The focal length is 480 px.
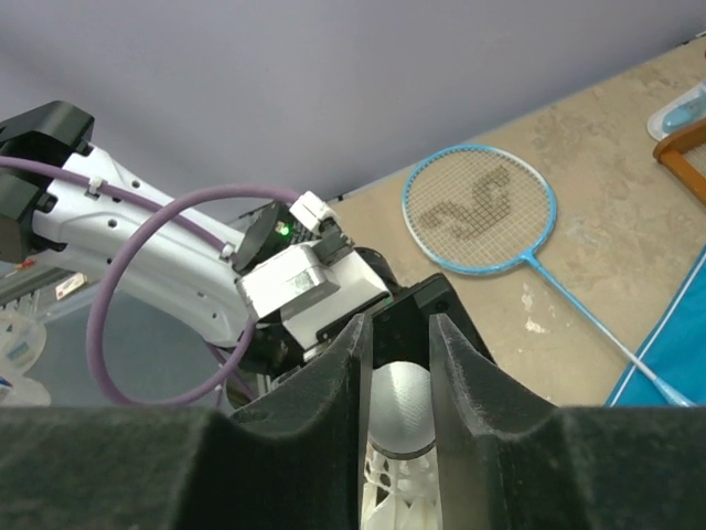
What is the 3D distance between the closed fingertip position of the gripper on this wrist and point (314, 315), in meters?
0.131

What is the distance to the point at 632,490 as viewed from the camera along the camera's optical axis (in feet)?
0.093

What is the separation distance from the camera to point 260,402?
3.28 inches

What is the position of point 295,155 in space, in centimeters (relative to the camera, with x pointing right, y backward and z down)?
(-8.7, -75.5, -16.9)

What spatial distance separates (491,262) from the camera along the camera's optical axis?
615 millimetres

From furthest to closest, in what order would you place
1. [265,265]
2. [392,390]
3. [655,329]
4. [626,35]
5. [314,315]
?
[626,35] > [655,329] > [314,315] > [265,265] > [392,390]

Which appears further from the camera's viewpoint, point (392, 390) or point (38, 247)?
point (38, 247)

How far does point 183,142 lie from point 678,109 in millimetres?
693

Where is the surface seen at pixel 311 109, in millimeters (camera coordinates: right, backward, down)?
(-57, -699, -221)

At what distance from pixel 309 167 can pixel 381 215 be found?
0.474 feet

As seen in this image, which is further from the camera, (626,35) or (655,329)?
(626,35)

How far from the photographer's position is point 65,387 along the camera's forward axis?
0.784 meters

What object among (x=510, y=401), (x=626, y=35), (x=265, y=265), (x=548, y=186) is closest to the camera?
(x=510, y=401)

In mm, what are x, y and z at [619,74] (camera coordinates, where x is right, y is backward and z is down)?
(438, -745, -314)

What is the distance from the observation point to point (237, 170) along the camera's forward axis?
757mm

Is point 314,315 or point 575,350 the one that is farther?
point 575,350

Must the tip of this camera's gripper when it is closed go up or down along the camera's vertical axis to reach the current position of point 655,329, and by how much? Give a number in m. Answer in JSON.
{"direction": "down", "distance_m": 0.052}

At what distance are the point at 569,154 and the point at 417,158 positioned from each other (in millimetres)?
249

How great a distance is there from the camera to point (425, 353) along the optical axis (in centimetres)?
28.0

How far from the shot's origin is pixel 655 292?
20.45 inches

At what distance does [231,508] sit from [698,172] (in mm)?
687

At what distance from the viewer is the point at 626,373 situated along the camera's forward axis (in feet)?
1.562

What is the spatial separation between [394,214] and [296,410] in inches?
25.89

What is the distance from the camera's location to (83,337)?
82.8 centimetres

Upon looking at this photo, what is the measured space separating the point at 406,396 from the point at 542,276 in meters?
0.487

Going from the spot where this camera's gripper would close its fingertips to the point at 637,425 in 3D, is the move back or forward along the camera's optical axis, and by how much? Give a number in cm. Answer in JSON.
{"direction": "back", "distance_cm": 11.8}

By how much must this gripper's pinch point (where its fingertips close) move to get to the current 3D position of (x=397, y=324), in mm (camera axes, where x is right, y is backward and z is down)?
(11, -120, 16)
